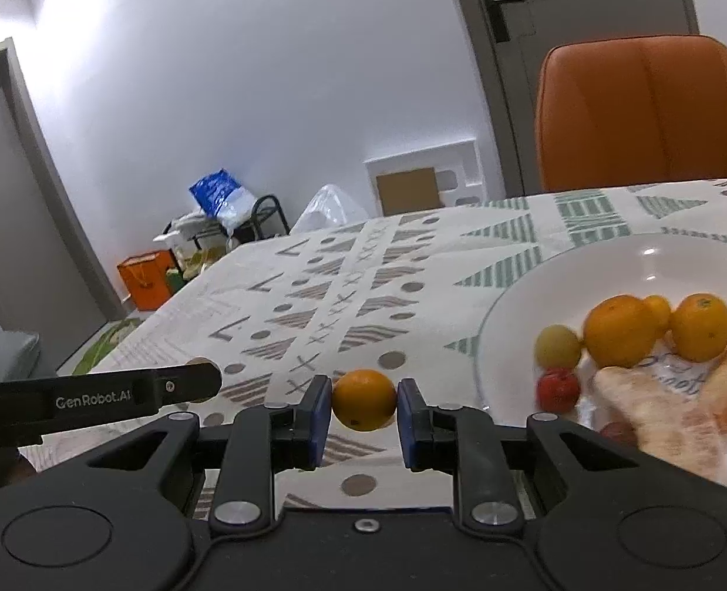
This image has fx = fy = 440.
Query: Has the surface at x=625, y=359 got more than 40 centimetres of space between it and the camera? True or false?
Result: False
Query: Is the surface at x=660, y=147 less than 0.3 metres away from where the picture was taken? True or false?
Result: False
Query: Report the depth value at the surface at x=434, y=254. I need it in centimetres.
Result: Roughly 39.6 centimetres.
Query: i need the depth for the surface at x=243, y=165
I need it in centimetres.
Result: Roughly 193.3 centimetres from the viewpoint.
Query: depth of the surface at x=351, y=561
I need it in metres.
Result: It's roughly 0.049 metres from the lens.
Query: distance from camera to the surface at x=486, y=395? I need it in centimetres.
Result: Maybe 18.9 centimetres.
